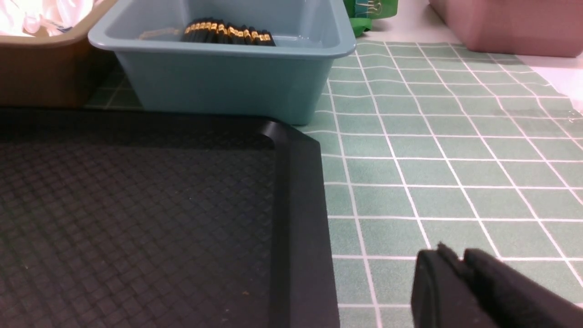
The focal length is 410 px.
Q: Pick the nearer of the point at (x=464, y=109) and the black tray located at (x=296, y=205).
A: The black tray located at (x=296, y=205)
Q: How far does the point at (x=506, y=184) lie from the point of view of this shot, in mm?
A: 364 mm
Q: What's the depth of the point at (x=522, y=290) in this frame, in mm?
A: 87 mm
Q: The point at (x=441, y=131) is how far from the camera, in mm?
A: 427 mm
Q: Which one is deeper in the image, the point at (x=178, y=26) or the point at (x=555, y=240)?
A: The point at (x=178, y=26)
